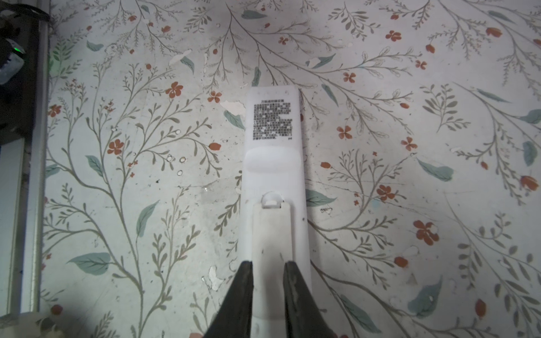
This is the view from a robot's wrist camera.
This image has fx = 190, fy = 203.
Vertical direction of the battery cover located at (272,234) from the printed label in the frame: down
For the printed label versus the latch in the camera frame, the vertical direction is up.
